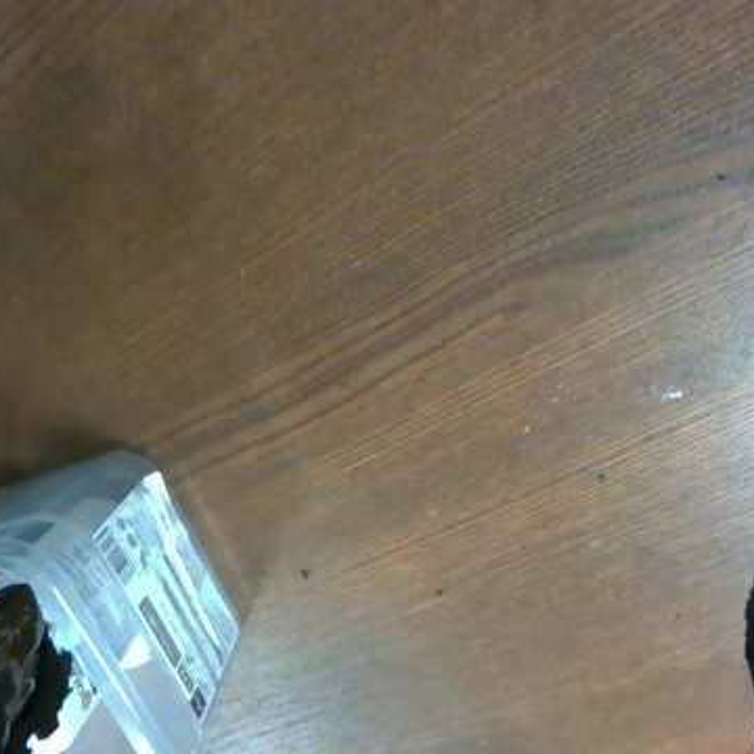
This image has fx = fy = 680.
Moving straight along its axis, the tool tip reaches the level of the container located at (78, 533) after 12.2 cm.
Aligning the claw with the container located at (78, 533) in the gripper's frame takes 10.3 cm left and 7.9 cm down.
